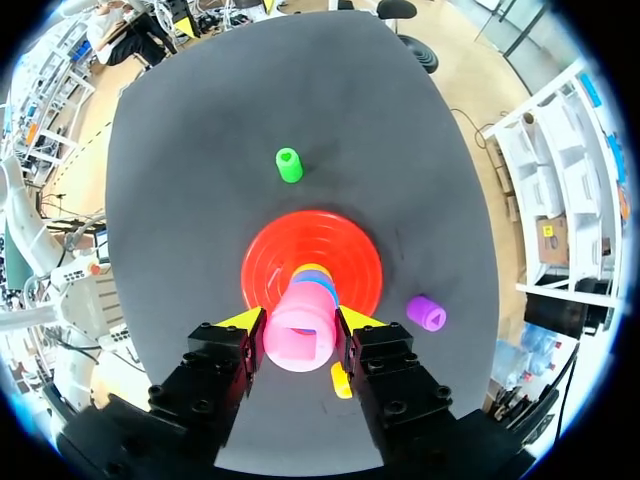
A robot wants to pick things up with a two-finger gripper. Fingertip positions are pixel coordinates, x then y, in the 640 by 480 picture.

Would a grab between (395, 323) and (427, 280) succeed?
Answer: No

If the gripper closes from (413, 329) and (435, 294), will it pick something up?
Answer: Yes

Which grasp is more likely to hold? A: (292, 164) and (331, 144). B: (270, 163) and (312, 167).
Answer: B

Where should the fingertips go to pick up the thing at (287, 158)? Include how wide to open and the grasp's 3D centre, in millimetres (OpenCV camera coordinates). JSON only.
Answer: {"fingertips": [[272, 174], [308, 162]], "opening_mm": 45, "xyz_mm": [-20, -77, 241]}

